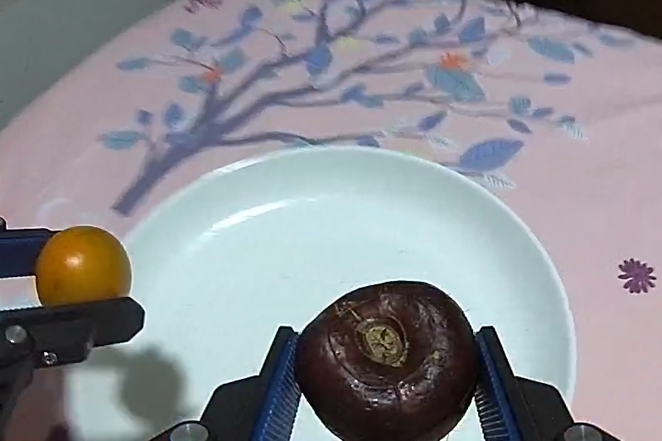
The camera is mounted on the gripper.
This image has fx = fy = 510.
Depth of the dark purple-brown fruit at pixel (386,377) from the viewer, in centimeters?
~10.5 centimeters
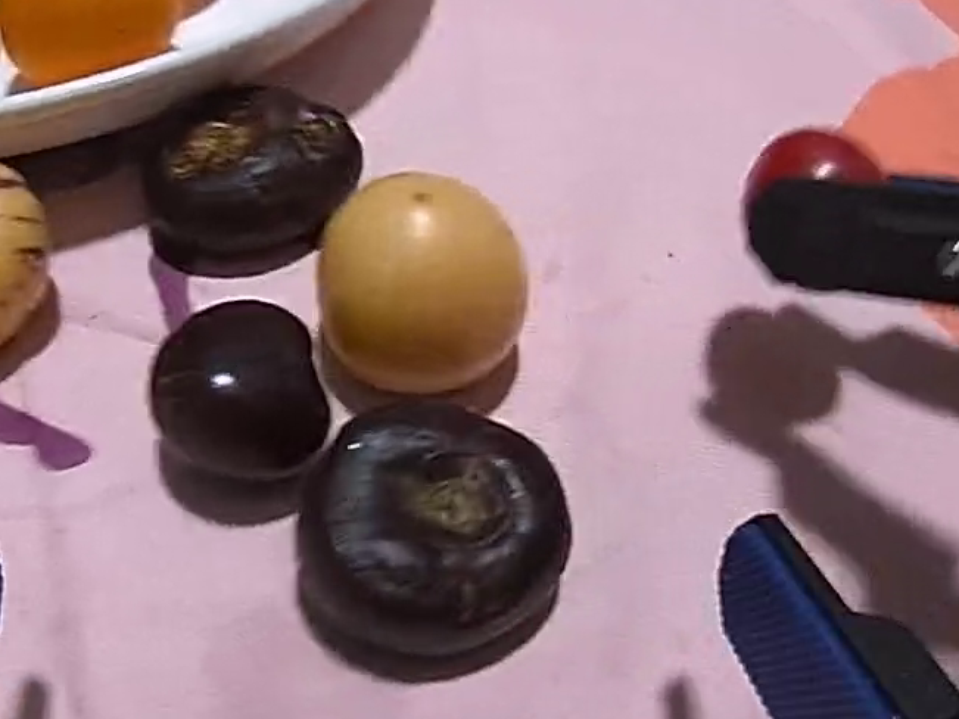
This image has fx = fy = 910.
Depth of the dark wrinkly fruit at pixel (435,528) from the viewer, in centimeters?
~13.1 centimeters
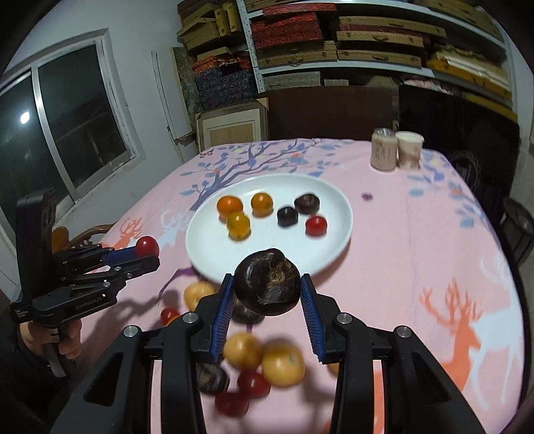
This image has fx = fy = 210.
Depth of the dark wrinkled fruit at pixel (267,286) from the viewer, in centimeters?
~11.0 centimeters
